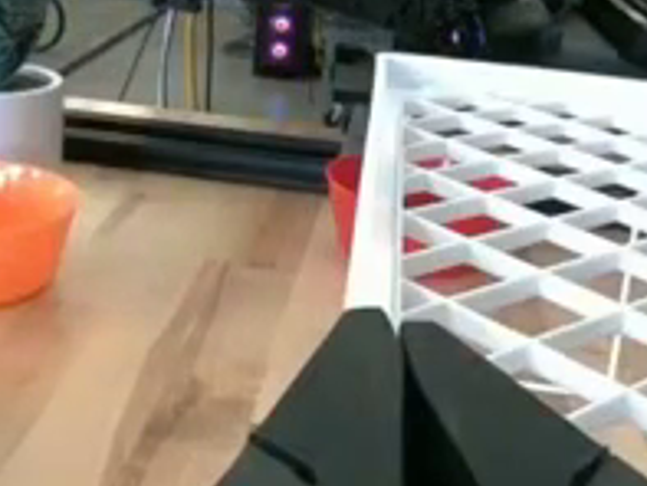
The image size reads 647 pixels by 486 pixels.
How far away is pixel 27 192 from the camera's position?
24.14 inches

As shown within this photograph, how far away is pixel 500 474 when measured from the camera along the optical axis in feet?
0.243

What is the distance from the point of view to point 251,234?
67.9cm

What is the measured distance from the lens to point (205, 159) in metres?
0.812

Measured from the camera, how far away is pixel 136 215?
68.9 cm

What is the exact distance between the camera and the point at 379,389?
0.286ft

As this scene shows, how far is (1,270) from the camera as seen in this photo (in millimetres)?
558
